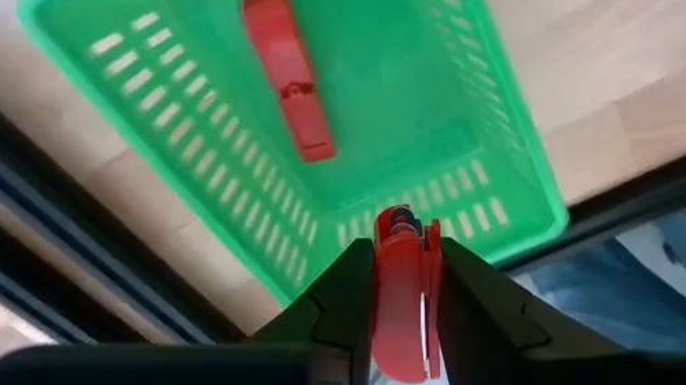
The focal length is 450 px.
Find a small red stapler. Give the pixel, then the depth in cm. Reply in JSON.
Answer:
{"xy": [400, 289], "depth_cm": 9.3}

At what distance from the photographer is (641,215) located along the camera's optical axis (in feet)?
0.760

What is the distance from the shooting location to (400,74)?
7.49 inches

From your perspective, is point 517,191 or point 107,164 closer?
point 517,191

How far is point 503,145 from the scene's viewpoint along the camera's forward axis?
0.576 ft

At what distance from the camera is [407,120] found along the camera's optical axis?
0.202 metres

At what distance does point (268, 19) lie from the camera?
16.5cm

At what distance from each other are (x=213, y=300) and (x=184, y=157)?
13.5cm

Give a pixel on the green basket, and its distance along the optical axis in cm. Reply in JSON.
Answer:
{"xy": [123, 52], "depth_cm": 15.1}

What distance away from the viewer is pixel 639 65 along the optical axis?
7.39 inches

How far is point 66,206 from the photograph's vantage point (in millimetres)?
218

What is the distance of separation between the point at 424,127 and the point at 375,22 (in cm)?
5.2

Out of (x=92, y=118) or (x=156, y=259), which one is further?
(x=156, y=259)

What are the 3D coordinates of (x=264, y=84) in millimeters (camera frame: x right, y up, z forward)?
(-34, 47, 192)

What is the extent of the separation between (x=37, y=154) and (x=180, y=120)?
3.69 inches

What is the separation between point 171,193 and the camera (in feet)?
0.748

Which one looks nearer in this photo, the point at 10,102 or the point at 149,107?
the point at 149,107

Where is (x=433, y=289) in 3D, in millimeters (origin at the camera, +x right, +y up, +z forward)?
(19, -20, 92)

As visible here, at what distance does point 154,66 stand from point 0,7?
74mm
